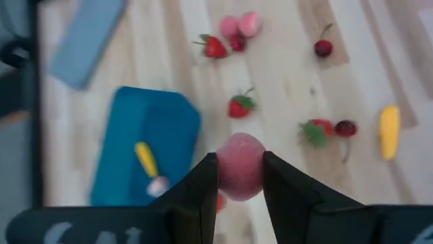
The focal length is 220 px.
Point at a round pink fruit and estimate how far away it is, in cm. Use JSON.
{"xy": [241, 166], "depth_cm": 9.8}
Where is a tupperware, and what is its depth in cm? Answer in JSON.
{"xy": [169, 129], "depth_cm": 36.0}
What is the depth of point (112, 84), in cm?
41.7
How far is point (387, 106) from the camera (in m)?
0.267
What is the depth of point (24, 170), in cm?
45.9
